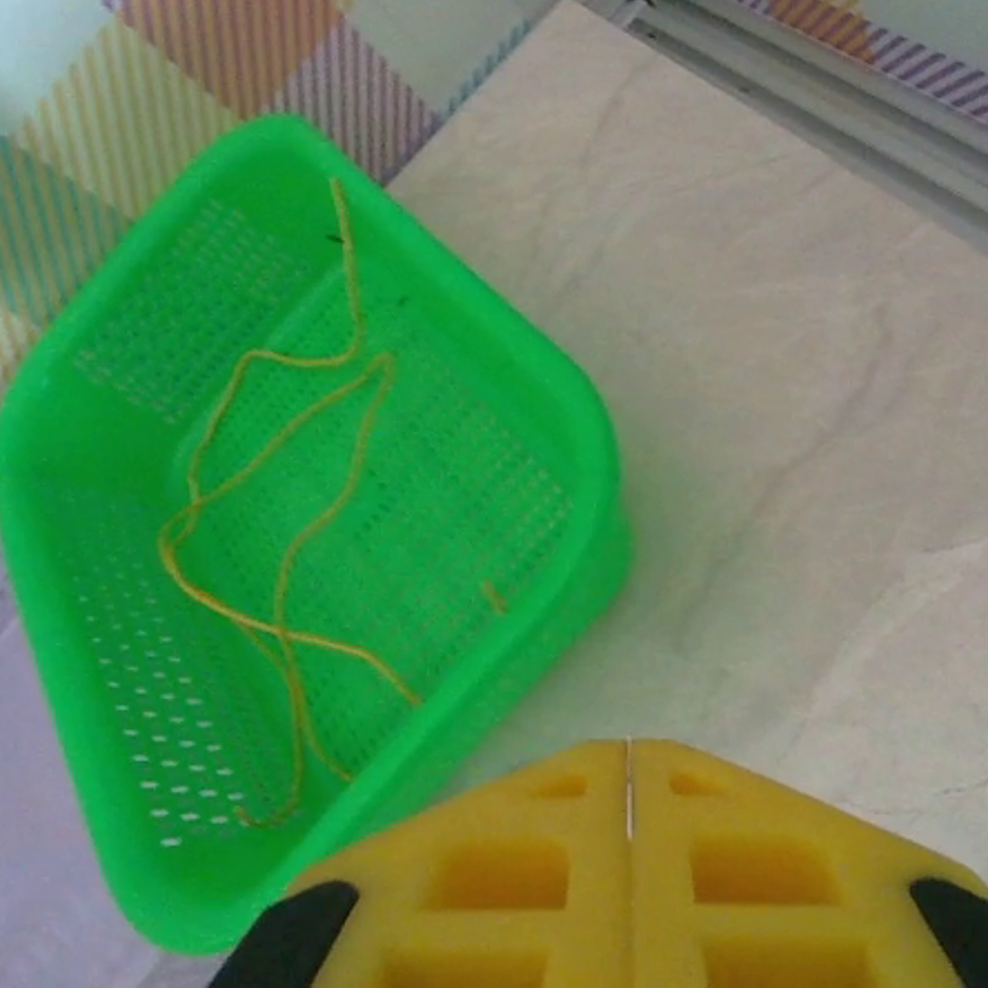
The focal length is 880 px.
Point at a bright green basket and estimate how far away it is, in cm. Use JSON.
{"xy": [475, 552], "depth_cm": 42.3}
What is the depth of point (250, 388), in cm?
54.4
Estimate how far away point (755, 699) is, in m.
0.343
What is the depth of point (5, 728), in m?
0.542
